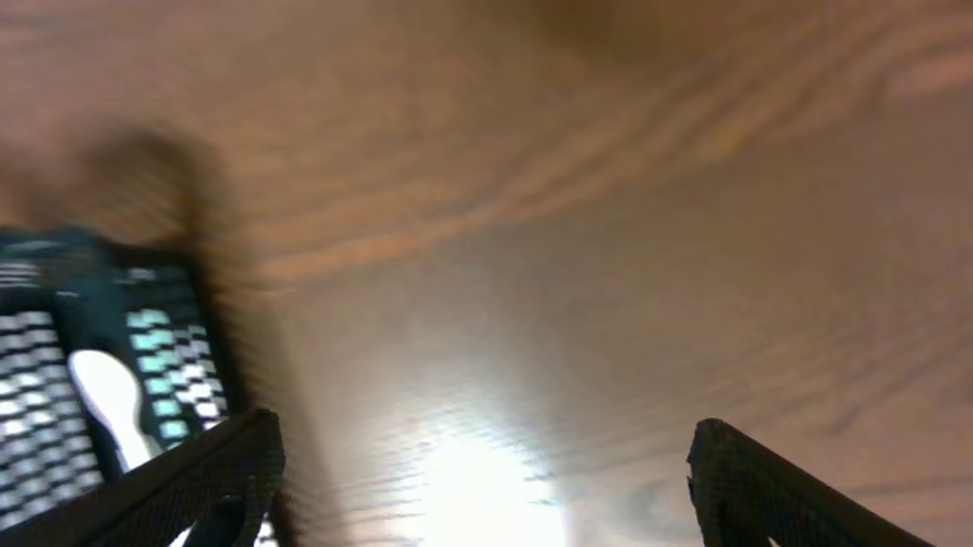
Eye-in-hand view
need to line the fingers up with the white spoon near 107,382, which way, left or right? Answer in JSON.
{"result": "left"}
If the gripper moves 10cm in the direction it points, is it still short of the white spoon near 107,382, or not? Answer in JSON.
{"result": true}
